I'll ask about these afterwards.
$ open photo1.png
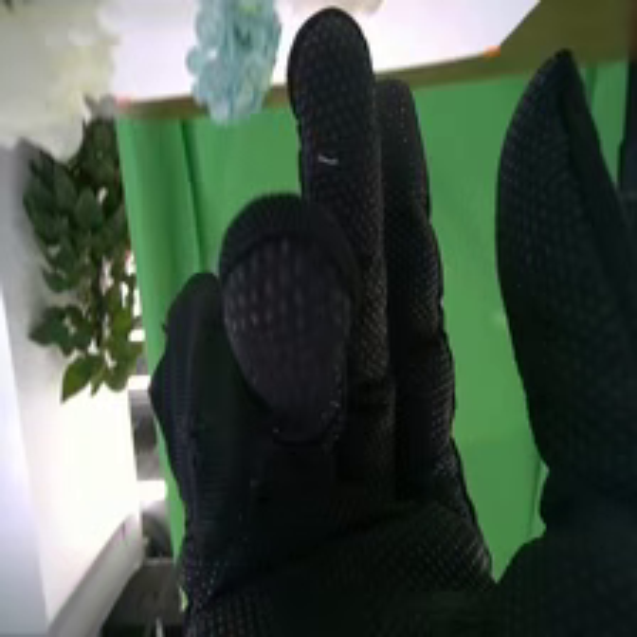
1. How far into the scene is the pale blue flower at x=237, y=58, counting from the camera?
0.14 m
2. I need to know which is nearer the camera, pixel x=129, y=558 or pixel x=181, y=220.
Pixel x=181, y=220
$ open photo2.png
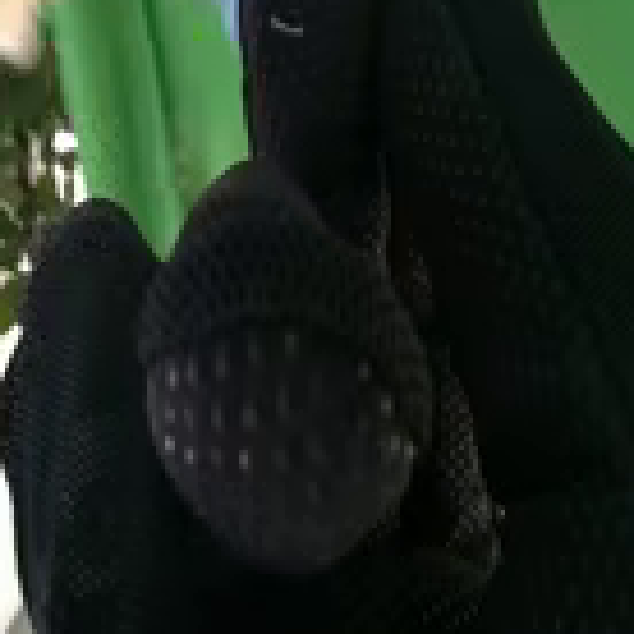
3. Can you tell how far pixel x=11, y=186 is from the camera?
2.57 m
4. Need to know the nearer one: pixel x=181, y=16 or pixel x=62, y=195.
Pixel x=181, y=16
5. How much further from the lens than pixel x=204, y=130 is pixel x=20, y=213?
1.33 m
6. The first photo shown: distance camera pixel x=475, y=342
1.15 m
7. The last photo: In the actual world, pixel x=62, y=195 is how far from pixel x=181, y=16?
1.82 m
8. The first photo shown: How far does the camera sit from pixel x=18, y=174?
2.12 m
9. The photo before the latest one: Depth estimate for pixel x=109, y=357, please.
2.48 m
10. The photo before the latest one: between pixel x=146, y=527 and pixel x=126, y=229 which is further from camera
Pixel x=146, y=527
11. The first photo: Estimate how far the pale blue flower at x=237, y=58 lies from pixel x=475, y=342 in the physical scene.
1.18 m
